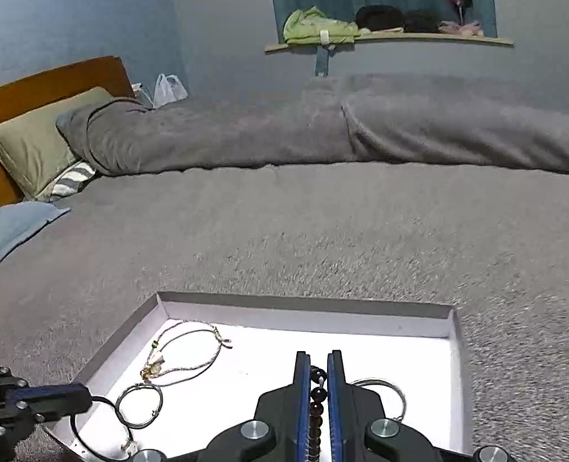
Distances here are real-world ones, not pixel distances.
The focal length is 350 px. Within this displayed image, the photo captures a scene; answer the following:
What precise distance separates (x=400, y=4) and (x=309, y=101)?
2004 millimetres

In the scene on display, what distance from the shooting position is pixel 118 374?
27.7 centimetres

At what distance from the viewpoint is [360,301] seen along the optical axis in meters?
0.264

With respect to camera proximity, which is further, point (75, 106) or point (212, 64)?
point (212, 64)

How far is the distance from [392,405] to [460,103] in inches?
27.35

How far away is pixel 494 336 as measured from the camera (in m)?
0.235

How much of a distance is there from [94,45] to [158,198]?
1.524 meters

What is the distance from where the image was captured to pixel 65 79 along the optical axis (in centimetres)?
134.4

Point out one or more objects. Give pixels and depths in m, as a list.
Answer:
- white tray (454, 338): 0.223 m

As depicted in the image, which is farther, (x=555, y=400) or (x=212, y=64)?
(x=212, y=64)

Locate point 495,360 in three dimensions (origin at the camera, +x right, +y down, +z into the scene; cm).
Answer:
(16.1, 9.5, 21.4)

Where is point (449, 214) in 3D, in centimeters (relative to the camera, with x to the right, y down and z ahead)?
(22.8, -2.9, 44.2)

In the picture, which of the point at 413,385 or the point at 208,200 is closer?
the point at 413,385

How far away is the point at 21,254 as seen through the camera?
0.682m

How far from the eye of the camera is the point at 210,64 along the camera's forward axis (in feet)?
7.527

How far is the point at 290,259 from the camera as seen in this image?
413 mm

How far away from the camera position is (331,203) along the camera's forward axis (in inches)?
21.20

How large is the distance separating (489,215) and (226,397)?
40.6 cm
